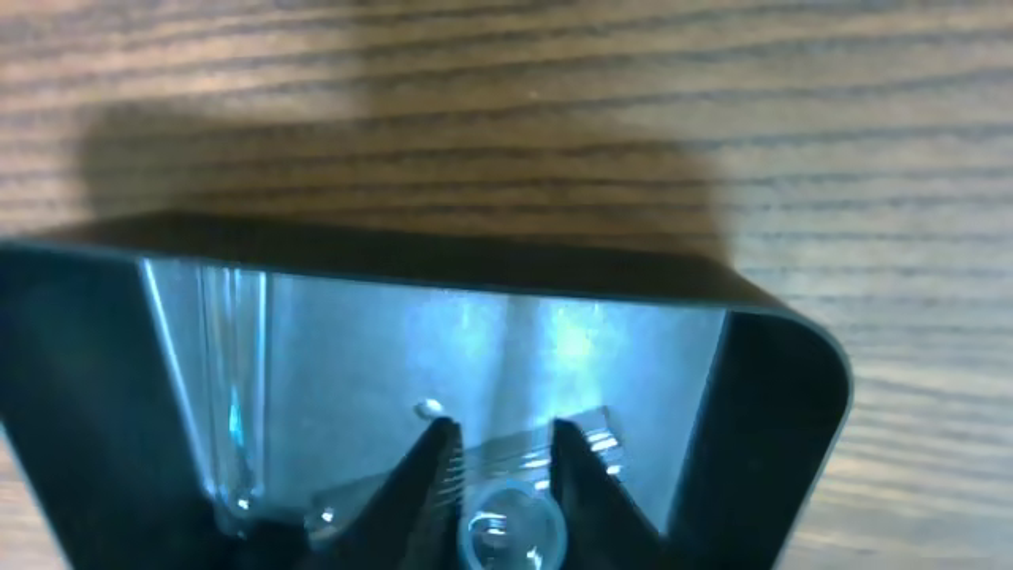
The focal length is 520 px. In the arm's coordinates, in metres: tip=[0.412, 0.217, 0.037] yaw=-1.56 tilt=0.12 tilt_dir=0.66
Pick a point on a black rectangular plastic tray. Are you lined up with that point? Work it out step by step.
Black rectangular plastic tray: at (766, 444)
Going straight down, the gripper lands at: (521, 328)
Gap right in the picture ≈ 0.060 m
Gap up in the picture ≈ -0.013 m
Picture right, in the arm's axes = (cos(yaw), sin(yaw)) = (cos(-1.56), sin(-1.56)) = (0.011, -1.000)
Picture up, in the arm's axes = (-sin(yaw), cos(yaw)) = (1.000, 0.011)
Move = gap right * picture right + gap up * picture up = 0.060 * (0.011, -1.000) + (-0.013) * (1.000, 0.011) = (-0.012, -0.060) m
New position = tip + move = (0.412, 0.217) + (-0.012, -0.060) = (0.400, 0.157) m
Length of the move = sqrt((-0.012)^2 + (-0.060)^2) = 0.061 m
Lined up (within 0.02 m)? 0.061 >= 0.02, so no
